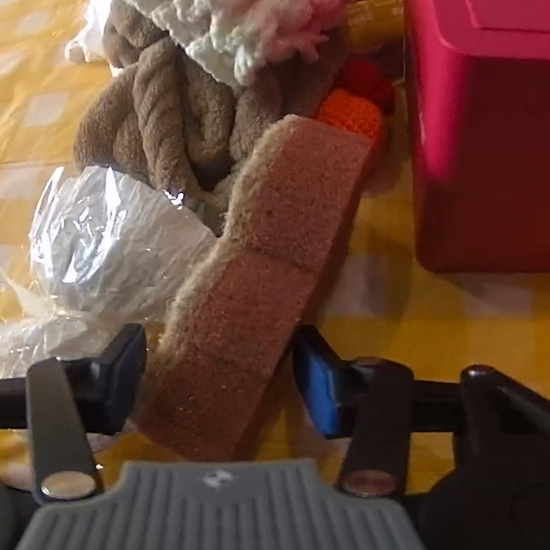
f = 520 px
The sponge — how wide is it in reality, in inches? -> 1.3 inches.
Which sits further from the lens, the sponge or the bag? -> The bag.
